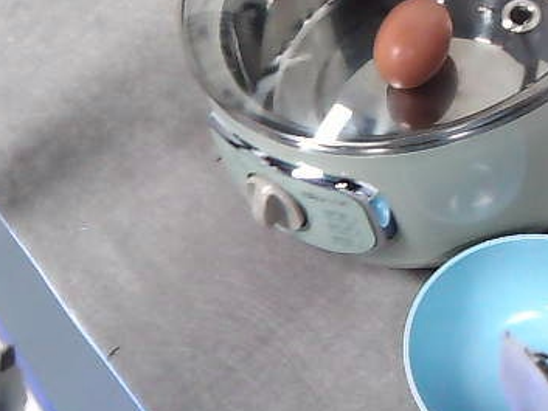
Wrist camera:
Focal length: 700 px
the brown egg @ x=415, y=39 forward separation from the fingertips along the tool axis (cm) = 29.4
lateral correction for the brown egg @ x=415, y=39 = right
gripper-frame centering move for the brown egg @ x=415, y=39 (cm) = 8.4 right, then 3.0 up
